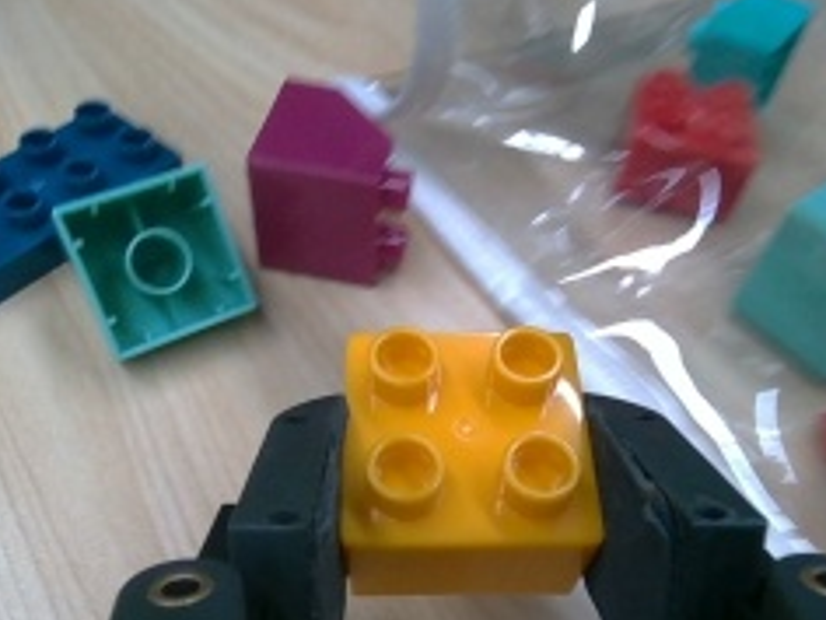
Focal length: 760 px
true width of the purple brick at column 320, row 180 = 3 cm.
farther from camera (the yellow brick at column 467, row 460 vs the green brick at column 155, row 260) = The green brick.
the blue plate camera distance = 17 cm.
direct distance the blue plate at column 19, row 201–the purple brick at column 320, row 180 = 7 cm.
